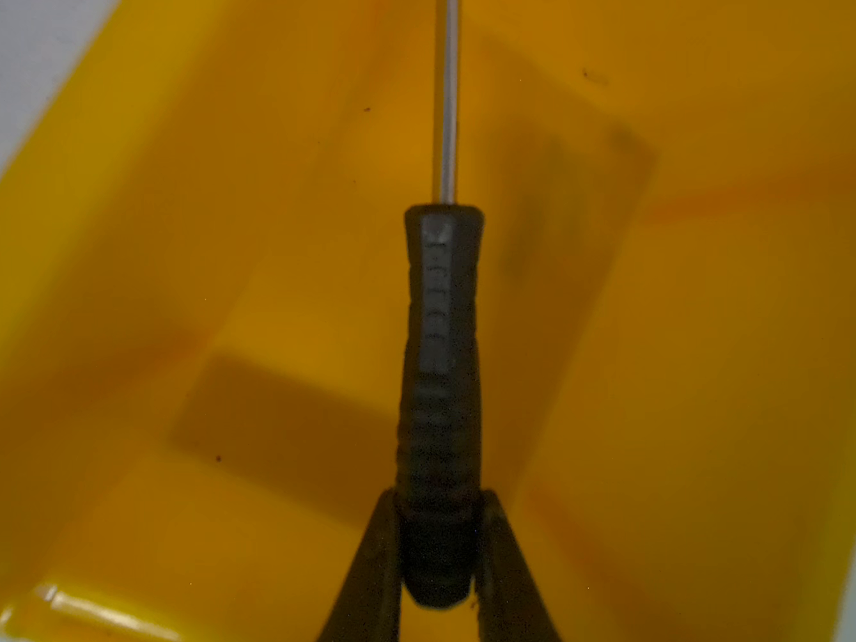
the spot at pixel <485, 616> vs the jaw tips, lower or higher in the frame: lower
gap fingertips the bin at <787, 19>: 12.5 cm
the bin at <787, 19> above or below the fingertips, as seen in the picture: above
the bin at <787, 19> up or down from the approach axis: up
